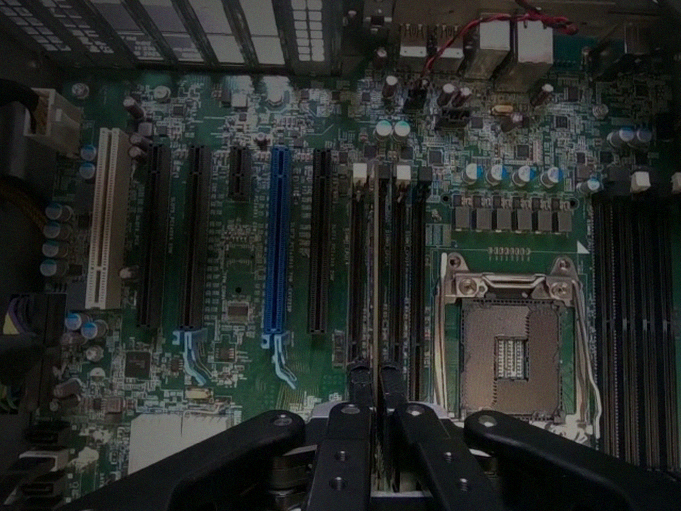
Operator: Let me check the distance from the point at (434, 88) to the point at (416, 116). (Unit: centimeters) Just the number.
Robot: 2
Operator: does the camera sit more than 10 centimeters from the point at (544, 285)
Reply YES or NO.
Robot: YES.
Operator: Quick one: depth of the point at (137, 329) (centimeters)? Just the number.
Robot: 20
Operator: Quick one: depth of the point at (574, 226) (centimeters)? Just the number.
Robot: 21
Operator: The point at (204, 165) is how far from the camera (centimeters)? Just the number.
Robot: 20
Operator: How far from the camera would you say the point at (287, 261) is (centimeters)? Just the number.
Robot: 21
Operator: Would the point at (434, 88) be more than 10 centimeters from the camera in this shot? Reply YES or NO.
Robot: YES.
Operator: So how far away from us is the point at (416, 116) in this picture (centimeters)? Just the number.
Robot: 22
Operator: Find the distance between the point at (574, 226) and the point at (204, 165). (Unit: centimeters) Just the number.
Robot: 19
